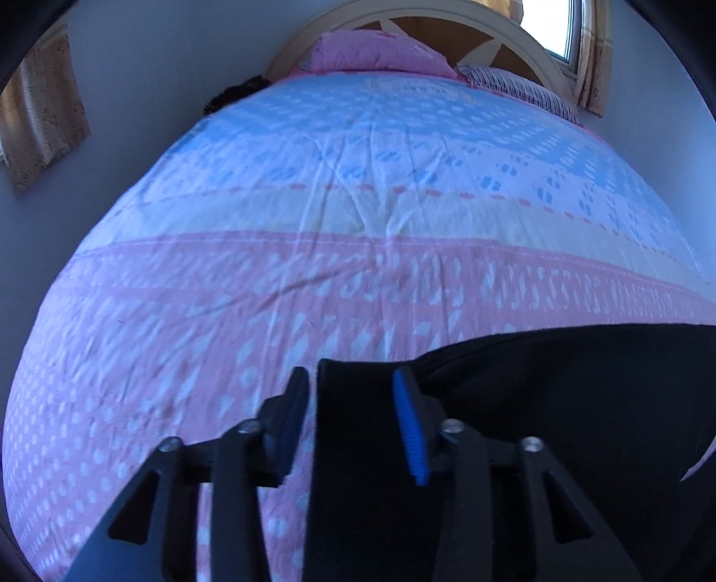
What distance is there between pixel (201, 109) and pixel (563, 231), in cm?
~184.9 cm
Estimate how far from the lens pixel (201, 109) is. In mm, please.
~1157 mm
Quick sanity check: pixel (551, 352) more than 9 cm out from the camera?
Yes
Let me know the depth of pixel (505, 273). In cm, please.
~16.7 cm
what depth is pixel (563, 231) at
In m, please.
~0.197 m
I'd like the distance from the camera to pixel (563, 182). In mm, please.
~263 mm
